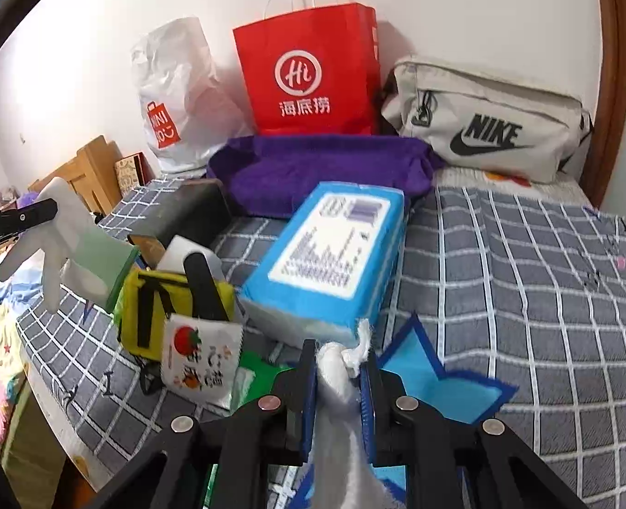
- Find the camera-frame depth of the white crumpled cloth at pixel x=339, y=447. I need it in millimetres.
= 87
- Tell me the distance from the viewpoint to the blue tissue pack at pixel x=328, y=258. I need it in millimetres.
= 206
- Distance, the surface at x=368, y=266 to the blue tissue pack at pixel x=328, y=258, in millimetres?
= 30
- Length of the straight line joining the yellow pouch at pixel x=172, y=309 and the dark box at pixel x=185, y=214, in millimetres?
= 132
